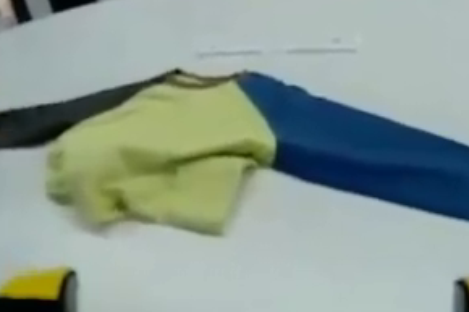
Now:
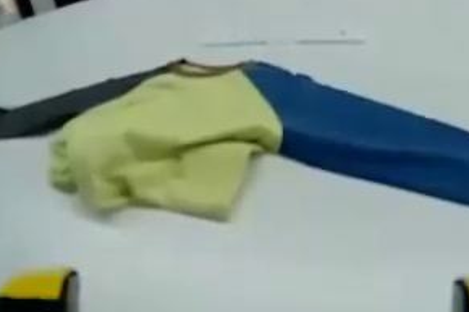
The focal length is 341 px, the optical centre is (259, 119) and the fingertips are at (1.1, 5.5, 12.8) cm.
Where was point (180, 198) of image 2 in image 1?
[174, 212]
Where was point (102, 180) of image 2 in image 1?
[98, 193]
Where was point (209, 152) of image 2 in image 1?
[203, 166]
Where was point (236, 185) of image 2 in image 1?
[231, 199]
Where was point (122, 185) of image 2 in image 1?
[117, 198]
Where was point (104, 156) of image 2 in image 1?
[99, 168]
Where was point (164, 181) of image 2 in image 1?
[158, 195]
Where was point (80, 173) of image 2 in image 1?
[75, 186]
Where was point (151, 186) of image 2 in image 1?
[146, 200]
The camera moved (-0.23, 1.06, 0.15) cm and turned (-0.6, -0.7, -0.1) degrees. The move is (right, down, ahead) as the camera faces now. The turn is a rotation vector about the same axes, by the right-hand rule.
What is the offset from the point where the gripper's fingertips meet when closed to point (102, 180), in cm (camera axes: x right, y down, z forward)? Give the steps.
Same point in image 1: (98, 193)
Lens distortion: too large to triangulate
Estimated depth ≈ 30.9 cm
Right of the camera ≈ -15.5 cm
Down from the camera ≈ 6.0 cm
Offset = (right, down, depth) - fingertips = (-15.5, 6.0, 30.9) - (1.1, 5.5, 12.8) = (-16.6, 0.5, 18.1) cm
Between the fingers? no
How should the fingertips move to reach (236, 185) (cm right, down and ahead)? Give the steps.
Same point in image 1: (231, 199)
Lens distortion: too large to triangulate
Estimated depth ≈ 31.7 cm
Right of the camera = (x - centre x) * depth / focal length = (236 - 259) * 31.7 / 341 = -2.1 cm
Down from the camera = (y - centre y) * depth / focal length = (185 - 119) * 31.7 / 341 = 6.1 cm
Offset = (right, down, depth) - fingertips = (-2.1, 6.1, 31.7) - (1.1, 5.5, 12.8) = (-3.2, 0.6, 18.9) cm
Between the fingers? no
